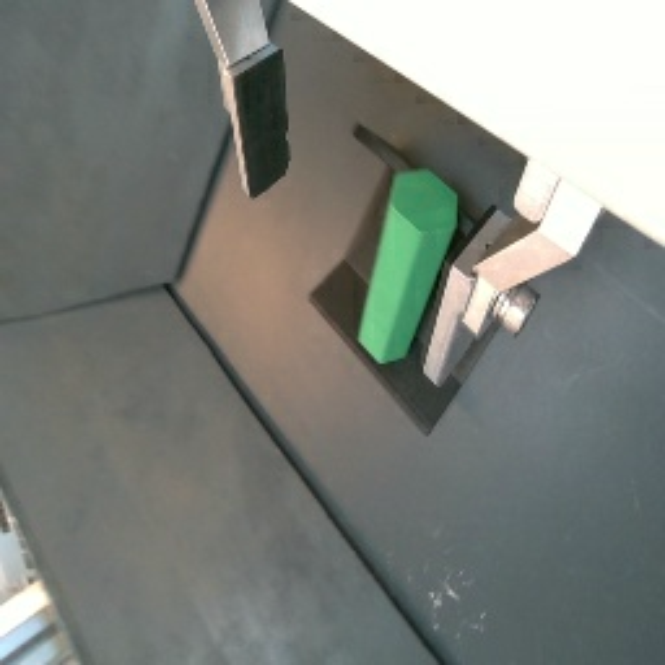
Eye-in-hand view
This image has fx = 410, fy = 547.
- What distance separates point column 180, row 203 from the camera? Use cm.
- 40.5 cm
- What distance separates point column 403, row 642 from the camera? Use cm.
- 32.7 cm
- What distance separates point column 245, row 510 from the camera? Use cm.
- 36.4 cm
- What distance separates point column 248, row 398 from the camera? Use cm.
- 41.0 cm
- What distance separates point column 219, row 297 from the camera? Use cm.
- 41.5 cm
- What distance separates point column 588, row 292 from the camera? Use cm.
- 25.8 cm
